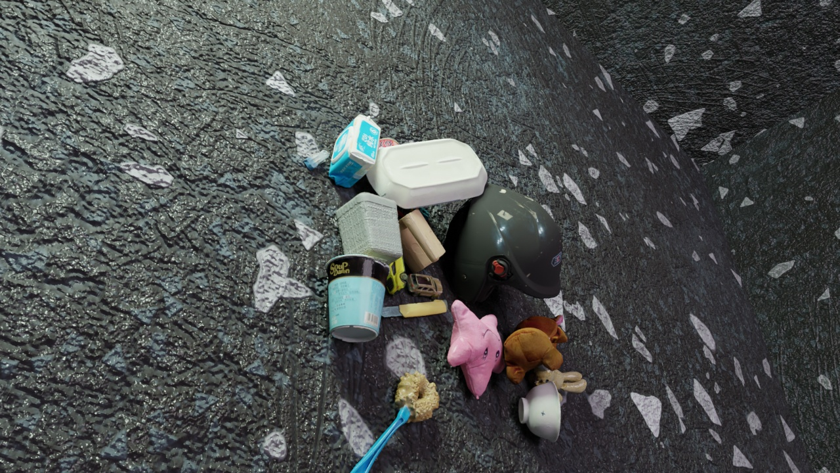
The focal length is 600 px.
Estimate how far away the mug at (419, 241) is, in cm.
117.0
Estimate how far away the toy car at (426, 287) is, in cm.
118.7
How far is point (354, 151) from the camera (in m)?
1.16
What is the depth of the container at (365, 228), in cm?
110.3
